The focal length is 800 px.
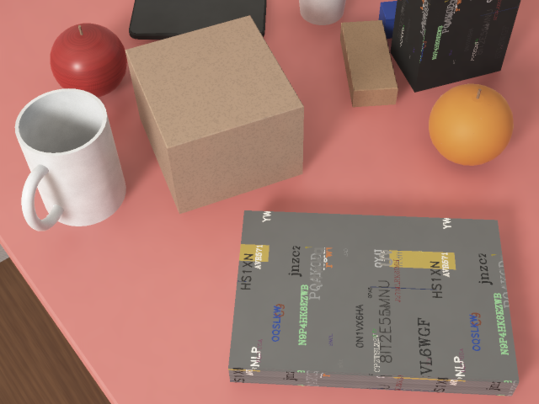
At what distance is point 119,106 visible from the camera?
2.632ft

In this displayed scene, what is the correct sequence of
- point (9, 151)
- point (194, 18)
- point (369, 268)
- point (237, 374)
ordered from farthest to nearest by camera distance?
point (194, 18)
point (9, 151)
point (369, 268)
point (237, 374)

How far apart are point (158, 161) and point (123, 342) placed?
0.183 meters

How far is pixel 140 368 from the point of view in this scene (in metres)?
0.630

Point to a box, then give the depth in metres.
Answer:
(368, 64), 0.797 metres

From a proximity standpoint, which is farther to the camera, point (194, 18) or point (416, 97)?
point (194, 18)

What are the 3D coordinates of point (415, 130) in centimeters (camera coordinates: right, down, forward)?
(14.1, -6.9, 77.4)

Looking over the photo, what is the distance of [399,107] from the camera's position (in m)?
0.793

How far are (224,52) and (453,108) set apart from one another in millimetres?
208

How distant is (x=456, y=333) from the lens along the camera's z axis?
615 millimetres

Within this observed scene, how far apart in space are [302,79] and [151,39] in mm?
174

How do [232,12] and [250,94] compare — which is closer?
[250,94]

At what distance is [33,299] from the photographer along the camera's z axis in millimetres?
1583

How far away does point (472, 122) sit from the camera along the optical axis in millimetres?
695

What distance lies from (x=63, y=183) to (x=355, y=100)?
0.296 m

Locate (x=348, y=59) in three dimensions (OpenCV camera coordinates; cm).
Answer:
(7.9, -14.3, 80.3)

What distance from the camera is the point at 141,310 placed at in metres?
0.661

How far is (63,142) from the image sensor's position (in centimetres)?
72.6
